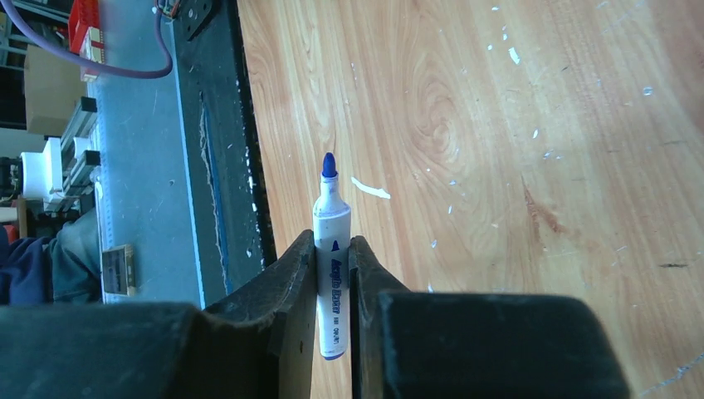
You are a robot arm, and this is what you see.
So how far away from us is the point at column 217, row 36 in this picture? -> 35.8 centimetres.
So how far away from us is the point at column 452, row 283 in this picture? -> 18.7 centimetres.
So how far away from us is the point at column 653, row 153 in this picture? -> 13.1 centimetres.
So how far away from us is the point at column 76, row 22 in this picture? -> 70.0 centimetres.
